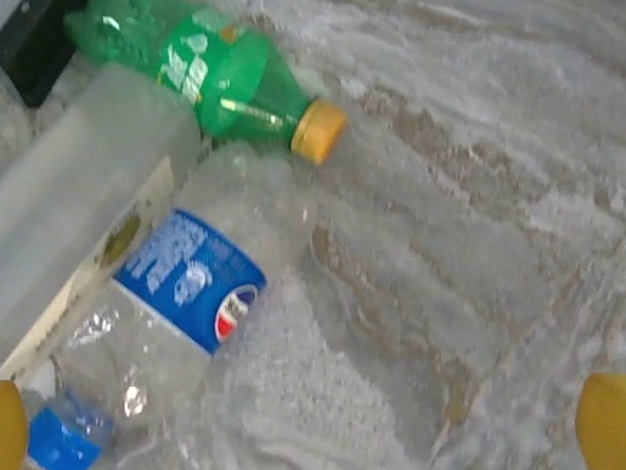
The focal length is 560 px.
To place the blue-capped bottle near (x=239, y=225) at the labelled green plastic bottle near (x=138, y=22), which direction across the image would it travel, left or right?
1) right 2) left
2) left

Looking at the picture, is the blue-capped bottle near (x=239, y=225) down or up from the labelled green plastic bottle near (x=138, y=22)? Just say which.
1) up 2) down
2) down

